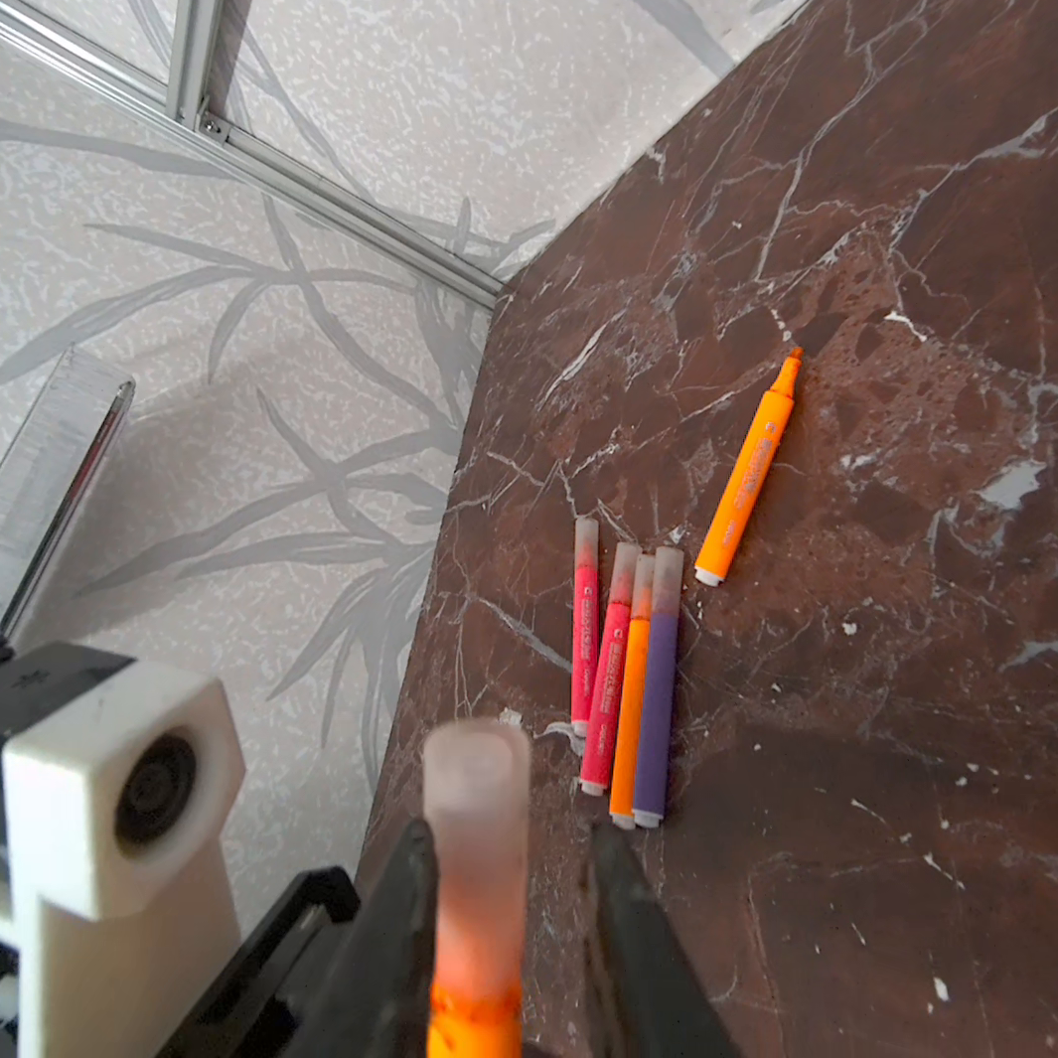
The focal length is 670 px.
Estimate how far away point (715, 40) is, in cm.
54.5
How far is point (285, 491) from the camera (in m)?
0.72
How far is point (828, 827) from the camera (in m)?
0.26
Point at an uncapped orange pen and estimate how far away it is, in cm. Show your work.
Pixel: (749, 475)
Endpoints: (705, 583), (800, 349)
Span in the image = sqrt((800 - 705)^2 + (583 - 349)^2) = 253 px
Physical span ≈ 12.4 cm
Distance from the camera = focal length * physical span / span in the image = 670 * 12.4 / 253 = 32.8 cm
